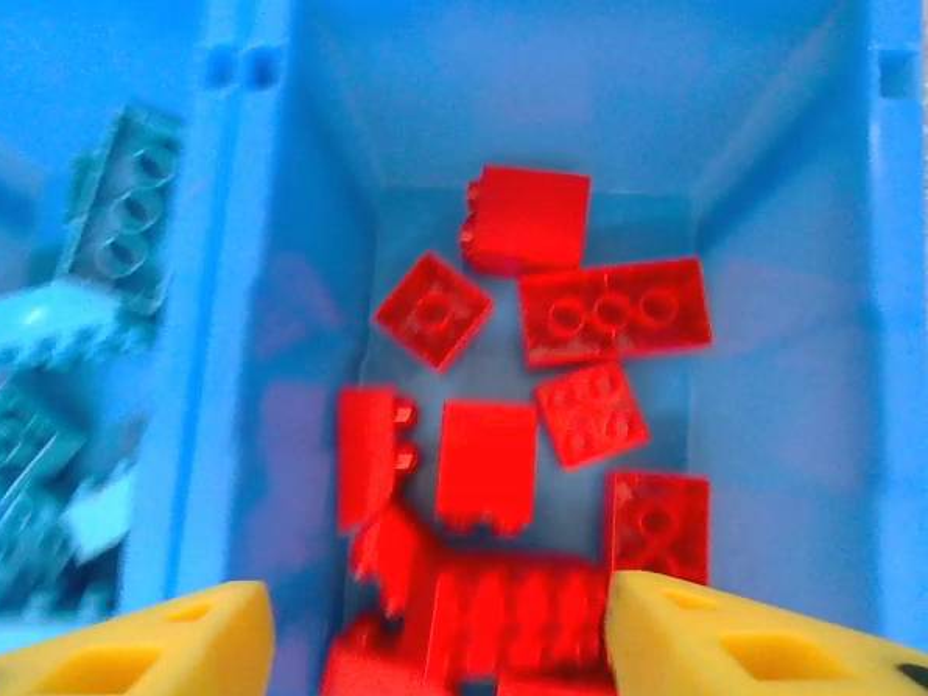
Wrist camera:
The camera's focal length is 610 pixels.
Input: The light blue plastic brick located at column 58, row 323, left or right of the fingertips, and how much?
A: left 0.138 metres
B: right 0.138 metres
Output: A
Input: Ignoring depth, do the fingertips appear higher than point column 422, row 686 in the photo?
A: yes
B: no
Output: A
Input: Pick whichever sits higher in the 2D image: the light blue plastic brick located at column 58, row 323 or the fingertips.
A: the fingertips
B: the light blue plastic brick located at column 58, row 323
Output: B
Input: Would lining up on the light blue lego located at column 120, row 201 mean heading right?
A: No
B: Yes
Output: A
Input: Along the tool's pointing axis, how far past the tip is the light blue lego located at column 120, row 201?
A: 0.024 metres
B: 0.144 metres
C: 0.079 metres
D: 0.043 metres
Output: B
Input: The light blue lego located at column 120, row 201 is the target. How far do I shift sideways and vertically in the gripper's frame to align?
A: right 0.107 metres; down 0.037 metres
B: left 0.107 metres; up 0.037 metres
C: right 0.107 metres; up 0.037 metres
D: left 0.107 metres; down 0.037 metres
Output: B
